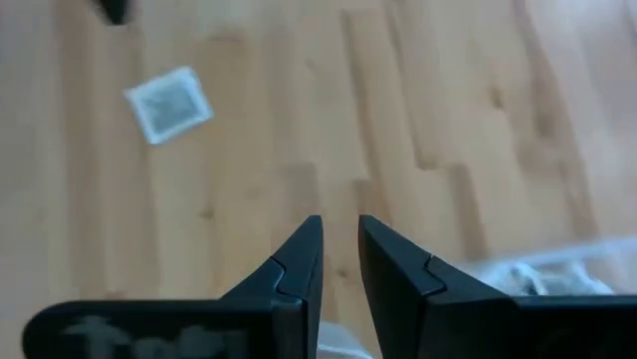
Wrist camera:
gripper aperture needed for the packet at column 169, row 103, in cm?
6.1 cm
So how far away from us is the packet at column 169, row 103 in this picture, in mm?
277 mm
